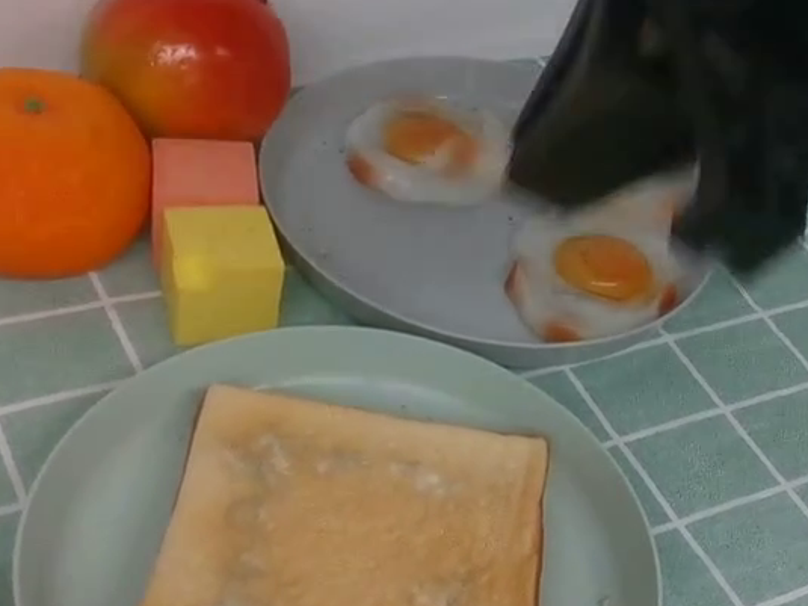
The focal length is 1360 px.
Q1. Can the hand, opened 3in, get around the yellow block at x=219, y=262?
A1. Yes

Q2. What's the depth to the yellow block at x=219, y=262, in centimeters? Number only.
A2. 45.4

